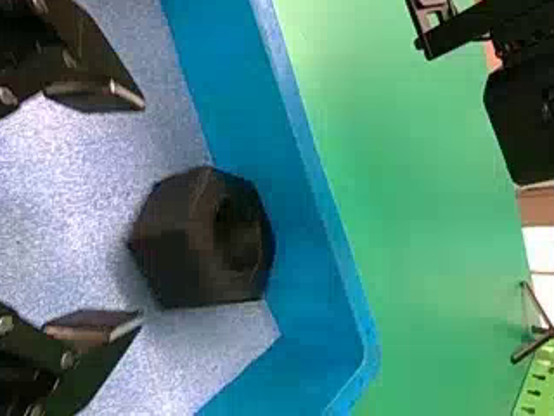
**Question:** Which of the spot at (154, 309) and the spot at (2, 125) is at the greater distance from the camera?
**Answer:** The spot at (154, 309).

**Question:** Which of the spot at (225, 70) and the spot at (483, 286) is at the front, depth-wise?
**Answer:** The spot at (225, 70).

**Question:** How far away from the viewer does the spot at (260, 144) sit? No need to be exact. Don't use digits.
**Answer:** Two hundred eighty-two millimetres.

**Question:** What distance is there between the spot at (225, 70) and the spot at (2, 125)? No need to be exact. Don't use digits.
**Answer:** One hundred forty-three millimetres.

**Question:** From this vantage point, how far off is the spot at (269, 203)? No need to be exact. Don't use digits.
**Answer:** Two hundred ninety-two millimetres.

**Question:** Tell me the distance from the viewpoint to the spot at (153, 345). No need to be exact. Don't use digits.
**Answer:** Two hundred sixty-six millimetres.

